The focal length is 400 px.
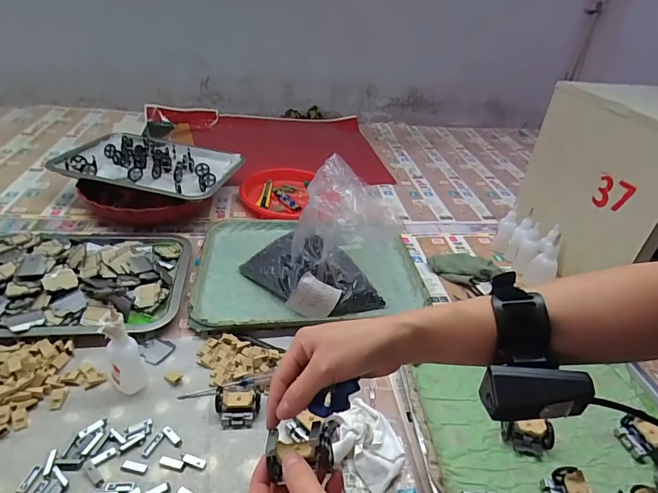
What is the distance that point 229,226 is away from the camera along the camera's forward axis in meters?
0.742

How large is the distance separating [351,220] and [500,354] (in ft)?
0.832

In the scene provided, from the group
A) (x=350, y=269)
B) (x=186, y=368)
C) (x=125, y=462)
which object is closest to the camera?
(x=125, y=462)

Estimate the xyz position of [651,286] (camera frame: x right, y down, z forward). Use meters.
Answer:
(0.228, 0.028, 0.284)

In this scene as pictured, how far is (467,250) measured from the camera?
2.516ft

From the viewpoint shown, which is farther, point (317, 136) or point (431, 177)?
point (317, 136)

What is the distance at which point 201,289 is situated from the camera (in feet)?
1.938

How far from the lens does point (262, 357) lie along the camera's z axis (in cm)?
49.1

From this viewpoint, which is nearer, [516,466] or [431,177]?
[516,466]

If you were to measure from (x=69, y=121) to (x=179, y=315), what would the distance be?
0.881m

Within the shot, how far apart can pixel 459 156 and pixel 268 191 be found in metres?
0.614

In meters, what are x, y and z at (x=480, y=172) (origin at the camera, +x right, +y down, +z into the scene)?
(0.411, -0.201, 1.092)

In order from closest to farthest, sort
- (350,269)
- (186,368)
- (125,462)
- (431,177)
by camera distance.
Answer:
(125,462) → (186,368) → (350,269) → (431,177)

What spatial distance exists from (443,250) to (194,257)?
1.477 ft

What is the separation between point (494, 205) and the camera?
36.75 inches

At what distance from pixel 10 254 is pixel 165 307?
0.244 meters

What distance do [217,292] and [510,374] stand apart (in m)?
0.432

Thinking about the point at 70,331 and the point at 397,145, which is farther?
the point at 397,145

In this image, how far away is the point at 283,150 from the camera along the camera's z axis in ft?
4.208

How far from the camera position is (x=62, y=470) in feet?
1.228

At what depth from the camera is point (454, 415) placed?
0.460 metres

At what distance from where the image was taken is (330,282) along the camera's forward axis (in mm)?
568

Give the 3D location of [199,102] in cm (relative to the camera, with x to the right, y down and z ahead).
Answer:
(-79.7, -88.9, 248.3)
